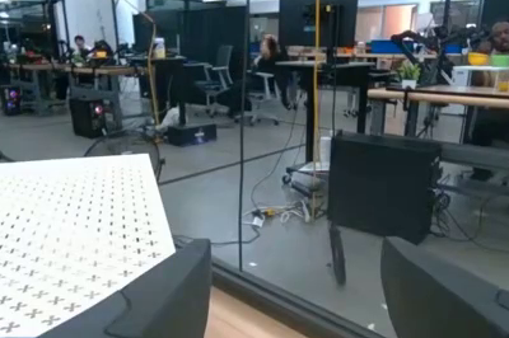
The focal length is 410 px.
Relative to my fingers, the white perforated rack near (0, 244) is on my left.
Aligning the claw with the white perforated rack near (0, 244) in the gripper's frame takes 16.9 centimetres left and 6.6 centimetres down.
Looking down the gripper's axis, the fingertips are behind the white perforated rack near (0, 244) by 12.3 centimetres.
